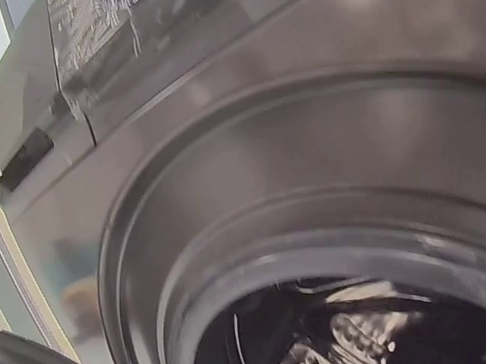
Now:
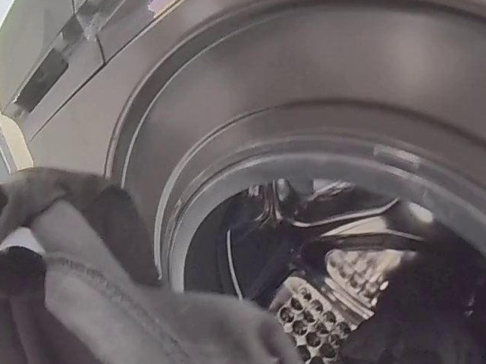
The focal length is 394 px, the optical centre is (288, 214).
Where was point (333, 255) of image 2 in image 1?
[337, 319]
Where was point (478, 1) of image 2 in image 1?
out of view
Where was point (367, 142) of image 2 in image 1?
[402, 232]
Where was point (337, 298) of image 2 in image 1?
[345, 363]
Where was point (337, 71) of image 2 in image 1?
[365, 155]
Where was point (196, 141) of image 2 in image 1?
[201, 230]
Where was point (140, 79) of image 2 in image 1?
[135, 163]
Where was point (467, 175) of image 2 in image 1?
out of view
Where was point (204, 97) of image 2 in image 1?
[209, 184]
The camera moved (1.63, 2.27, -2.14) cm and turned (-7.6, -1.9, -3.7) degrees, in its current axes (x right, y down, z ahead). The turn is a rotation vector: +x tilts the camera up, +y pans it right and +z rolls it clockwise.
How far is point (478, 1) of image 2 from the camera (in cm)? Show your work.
Match in image 1: out of view, so can't triangulate
Depth by eye ≈ 12.4 cm
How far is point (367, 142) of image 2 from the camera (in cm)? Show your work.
Match in image 1: (402, 232)
Lens distortion: small
With the camera's turn undone = (402, 232) rotated by (7.6, 1.9, 3.7) degrees = (417, 187)
Parallax in x = 417 - 367 = 50 px
Pixels from centre = 417 - 288 = 129 px
Depth = (focal length · move right - pixels from centre · move ahead) / parallax = (394 · 1.63 - 129 · (-2.14)) / 50 = (642.22 - (-276.06)) / 50 = 918.28 / 50 = 18.4 cm
